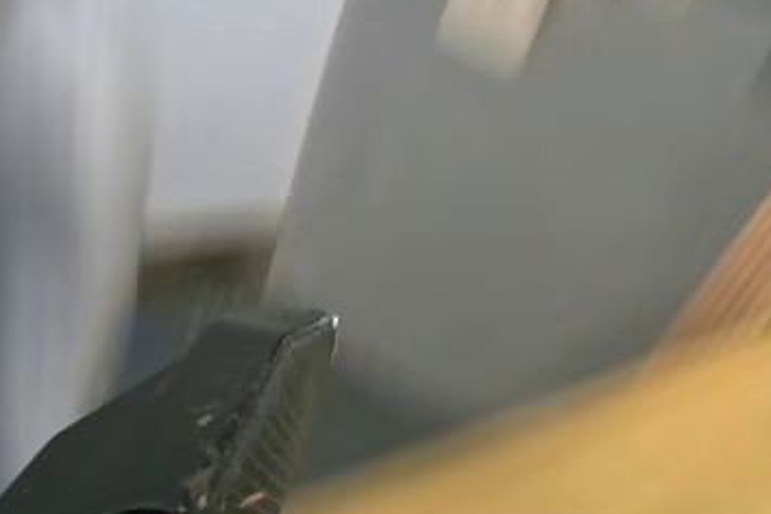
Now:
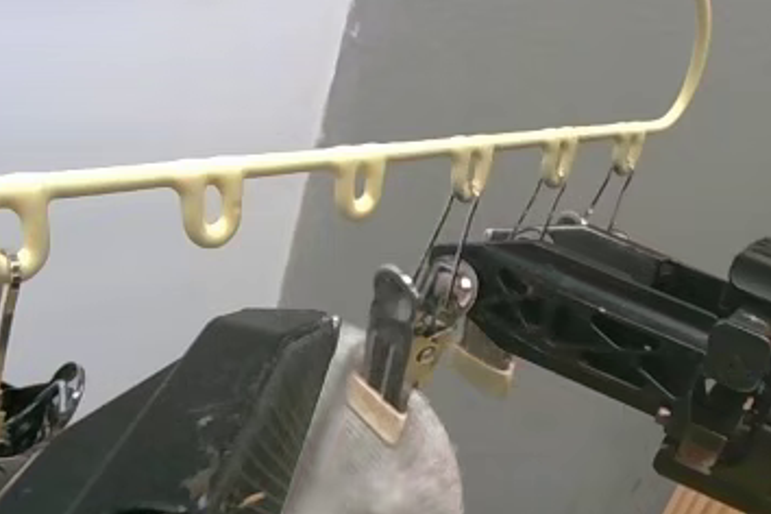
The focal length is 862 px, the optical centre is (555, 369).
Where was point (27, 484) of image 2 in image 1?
on the gripper
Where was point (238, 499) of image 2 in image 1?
on the gripper
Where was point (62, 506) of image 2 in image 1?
on the gripper
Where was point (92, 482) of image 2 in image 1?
on the gripper
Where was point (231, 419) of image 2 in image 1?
on the gripper
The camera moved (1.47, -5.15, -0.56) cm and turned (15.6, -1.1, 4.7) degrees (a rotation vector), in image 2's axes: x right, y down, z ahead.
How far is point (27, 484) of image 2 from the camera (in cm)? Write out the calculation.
Match in image 1: it moves with the camera, so can't triangulate
Depth ≈ 6.4 cm
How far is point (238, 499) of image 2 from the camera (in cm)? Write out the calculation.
Match in image 1: it moves with the camera, so can't triangulate
Depth ≈ 7.0 cm
